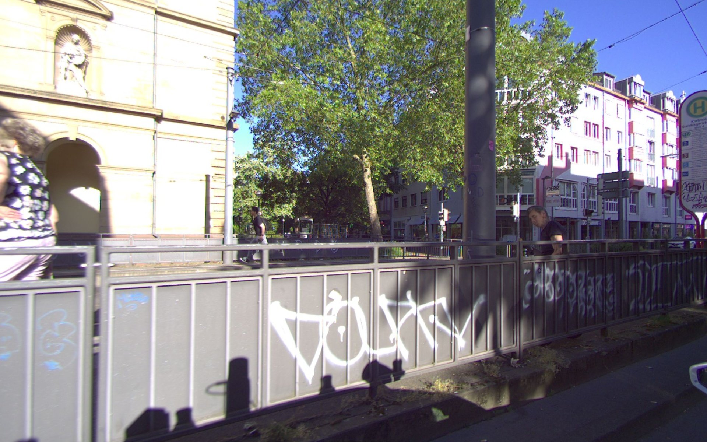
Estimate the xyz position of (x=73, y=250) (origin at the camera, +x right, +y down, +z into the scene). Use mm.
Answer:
(-1147, 105, 1472)

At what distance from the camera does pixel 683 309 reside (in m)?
4.82

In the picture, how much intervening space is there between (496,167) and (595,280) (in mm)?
29687

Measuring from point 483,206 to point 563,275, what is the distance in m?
1.11

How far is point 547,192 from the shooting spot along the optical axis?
32.2 metres

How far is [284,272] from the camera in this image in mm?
10885

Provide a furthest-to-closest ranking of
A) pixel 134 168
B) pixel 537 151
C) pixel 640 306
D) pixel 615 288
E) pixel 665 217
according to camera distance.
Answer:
pixel 665 217, pixel 537 151, pixel 134 168, pixel 640 306, pixel 615 288

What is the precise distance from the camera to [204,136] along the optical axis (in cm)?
1717

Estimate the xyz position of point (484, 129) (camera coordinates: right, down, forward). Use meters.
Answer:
(1.07, -0.76, 3.02)

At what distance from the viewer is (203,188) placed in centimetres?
1723

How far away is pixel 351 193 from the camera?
33.8 metres

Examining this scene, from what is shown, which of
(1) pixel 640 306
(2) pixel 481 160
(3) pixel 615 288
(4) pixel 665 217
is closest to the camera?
(2) pixel 481 160

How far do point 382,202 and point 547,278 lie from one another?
5292cm

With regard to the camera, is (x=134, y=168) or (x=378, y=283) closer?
(x=378, y=283)

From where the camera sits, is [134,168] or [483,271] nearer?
[483,271]

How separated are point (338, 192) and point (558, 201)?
67.0 feet

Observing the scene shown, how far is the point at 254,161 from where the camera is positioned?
63.4 meters

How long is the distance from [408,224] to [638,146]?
88.6 feet

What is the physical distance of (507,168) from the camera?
97.2 feet

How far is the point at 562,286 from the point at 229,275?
28.4 ft

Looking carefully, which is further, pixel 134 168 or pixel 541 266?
pixel 134 168

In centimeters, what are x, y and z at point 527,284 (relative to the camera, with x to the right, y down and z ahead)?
(146, 50, 308)

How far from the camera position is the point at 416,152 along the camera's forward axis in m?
20.7
